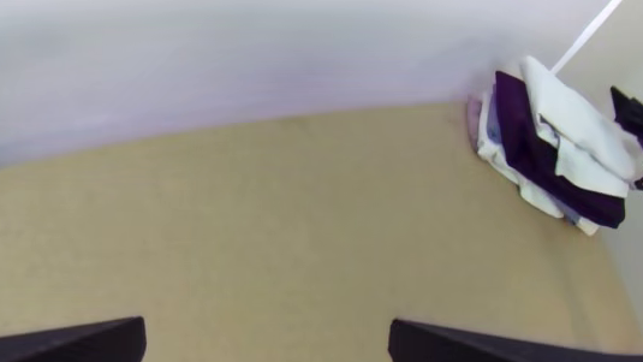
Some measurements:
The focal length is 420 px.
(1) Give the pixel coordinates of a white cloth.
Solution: column 573, row 122
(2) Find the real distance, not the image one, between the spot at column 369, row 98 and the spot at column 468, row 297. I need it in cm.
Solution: 43cm
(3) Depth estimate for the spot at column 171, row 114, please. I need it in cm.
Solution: 60cm
